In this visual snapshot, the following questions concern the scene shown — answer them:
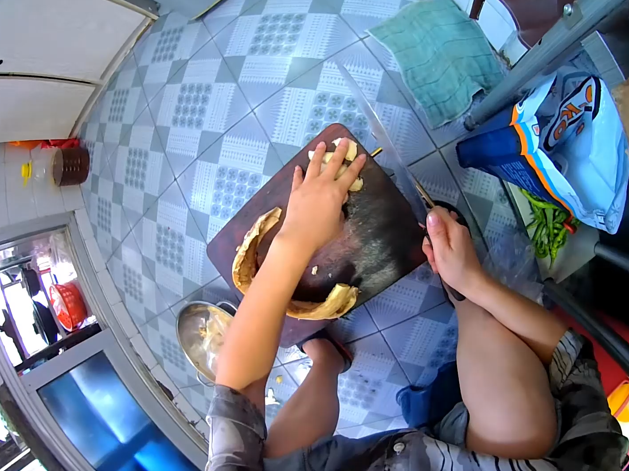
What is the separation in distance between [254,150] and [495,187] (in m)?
0.558

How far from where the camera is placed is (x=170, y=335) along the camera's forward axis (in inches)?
33.74

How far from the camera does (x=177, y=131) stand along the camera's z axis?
0.681 metres

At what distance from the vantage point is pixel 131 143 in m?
0.754

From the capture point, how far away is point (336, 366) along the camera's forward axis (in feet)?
1.926

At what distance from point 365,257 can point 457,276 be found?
0.159 m

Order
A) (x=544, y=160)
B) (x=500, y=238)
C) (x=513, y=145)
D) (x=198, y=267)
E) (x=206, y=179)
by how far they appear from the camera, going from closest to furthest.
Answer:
(x=544, y=160) → (x=513, y=145) → (x=500, y=238) → (x=206, y=179) → (x=198, y=267)

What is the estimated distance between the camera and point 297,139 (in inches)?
22.87

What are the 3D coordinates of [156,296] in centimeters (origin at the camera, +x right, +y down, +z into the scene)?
(-56.0, 21.2, 83.4)

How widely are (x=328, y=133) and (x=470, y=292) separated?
0.307m

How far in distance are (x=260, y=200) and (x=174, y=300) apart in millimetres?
579

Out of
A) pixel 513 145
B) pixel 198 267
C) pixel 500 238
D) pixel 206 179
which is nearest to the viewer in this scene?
pixel 513 145

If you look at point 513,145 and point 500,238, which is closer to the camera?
point 513,145

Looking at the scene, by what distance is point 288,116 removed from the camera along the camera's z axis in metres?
0.582

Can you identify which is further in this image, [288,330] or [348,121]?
[348,121]

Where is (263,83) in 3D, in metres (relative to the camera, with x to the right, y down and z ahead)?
(-0.130, -0.369, 0.583)

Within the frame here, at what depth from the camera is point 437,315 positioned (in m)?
0.570

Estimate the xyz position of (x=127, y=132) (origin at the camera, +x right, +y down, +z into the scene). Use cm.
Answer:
(-67.2, -36.4, 75.2)

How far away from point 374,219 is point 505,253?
32.5 centimetres

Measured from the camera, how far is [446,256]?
0.991ft

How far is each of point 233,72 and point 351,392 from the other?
927mm

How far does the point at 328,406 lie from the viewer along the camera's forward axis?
41.3cm

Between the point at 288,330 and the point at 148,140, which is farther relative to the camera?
the point at 148,140
